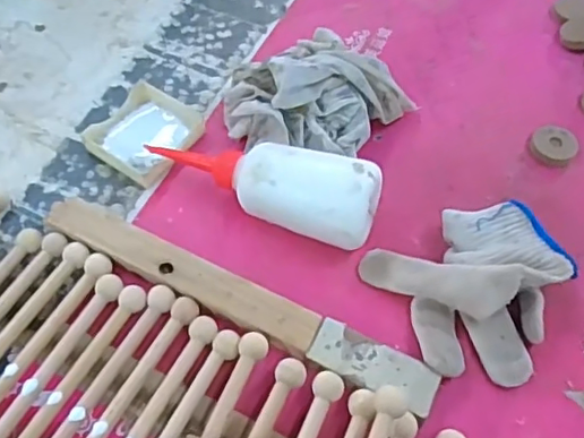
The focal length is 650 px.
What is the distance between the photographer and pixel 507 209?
0.463m

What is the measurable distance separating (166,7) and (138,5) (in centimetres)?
2.8

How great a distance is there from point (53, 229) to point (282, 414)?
0.210 metres

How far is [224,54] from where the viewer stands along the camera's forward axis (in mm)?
586

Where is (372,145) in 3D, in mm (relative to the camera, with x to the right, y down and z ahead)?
(66, -60, 532)

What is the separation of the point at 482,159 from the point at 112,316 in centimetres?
30.9

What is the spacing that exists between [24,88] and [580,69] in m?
0.487

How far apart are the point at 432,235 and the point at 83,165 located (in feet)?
0.914

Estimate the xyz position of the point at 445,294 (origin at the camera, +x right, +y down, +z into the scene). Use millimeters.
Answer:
(100, 49, 433)

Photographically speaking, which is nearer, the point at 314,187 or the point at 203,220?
the point at 314,187

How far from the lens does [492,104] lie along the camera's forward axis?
0.552 metres

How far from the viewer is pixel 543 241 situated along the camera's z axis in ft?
1.470

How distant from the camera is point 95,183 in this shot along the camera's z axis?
0.510 meters

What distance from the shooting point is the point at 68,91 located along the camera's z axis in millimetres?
557

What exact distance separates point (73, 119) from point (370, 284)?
28.5 cm

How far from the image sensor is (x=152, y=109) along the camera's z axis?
538 mm

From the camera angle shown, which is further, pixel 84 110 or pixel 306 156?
pixel 84 110

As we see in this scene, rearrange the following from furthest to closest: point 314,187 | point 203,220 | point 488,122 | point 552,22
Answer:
point 552,22, point 488,122, point 203,220, point 314,187

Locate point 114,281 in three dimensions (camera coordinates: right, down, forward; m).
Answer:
(-0.122, 0.043, 0.450)

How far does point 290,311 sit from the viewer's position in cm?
43.6

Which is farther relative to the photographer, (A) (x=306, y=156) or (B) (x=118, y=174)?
(B) (x=118, y=174)

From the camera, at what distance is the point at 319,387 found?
0.410m

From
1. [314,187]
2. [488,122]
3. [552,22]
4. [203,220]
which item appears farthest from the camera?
[552,22]
